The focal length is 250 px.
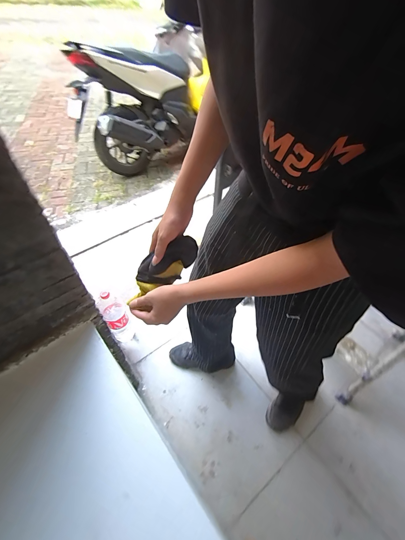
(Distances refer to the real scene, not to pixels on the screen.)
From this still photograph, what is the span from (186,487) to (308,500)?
2.303ft

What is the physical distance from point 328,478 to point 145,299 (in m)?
0.922

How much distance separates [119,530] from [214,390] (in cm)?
67.7

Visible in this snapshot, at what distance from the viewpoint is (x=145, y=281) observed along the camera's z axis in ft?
1.726

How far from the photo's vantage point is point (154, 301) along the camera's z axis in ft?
1.519

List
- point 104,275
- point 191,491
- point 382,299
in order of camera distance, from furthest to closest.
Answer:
point 104,275 → point 191,491 → point 382,299

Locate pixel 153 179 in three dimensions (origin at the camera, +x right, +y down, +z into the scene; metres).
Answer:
(-0.433, -0.799, 2.255)

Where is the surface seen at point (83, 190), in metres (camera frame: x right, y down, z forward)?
(-1.014, -0.680, 2.179)

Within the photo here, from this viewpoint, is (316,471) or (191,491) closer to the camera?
(191,491)

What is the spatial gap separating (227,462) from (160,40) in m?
2.931

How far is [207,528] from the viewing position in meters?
0.364

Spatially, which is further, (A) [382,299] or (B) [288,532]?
(B) [288,532]

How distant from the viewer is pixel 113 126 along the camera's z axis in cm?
183.2

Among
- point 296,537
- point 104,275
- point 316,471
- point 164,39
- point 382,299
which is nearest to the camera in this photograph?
point 382,299

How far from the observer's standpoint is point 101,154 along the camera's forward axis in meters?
2.096

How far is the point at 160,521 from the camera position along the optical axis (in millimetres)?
365

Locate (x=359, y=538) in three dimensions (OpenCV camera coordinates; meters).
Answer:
(0.475, 0.813, 0.773)

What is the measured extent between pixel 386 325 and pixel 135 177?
2107 mm

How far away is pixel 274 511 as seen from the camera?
0.804 m

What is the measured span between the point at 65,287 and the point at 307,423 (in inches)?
38.24

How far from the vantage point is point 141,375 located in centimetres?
102.0

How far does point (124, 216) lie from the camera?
1930 mm

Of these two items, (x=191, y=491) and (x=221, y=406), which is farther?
(x=221, y=406)
